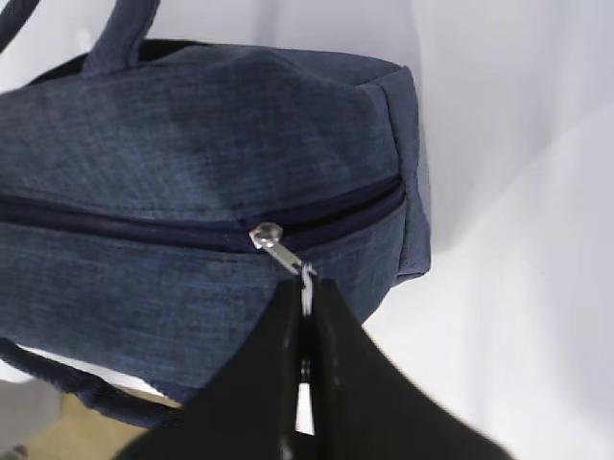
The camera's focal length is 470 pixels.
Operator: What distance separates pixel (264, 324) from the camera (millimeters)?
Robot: Its depth is about 93 millimeters.
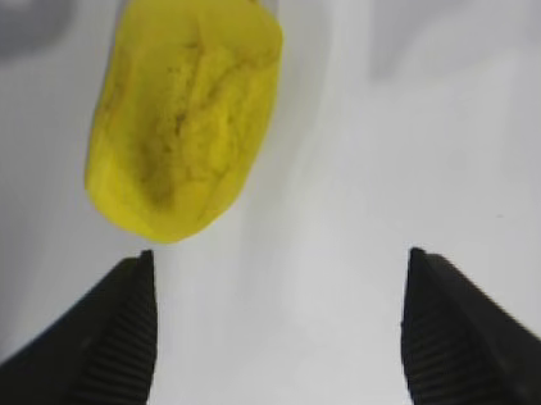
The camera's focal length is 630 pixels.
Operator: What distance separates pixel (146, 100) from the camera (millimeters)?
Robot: Its depth is about 133 millimeters.
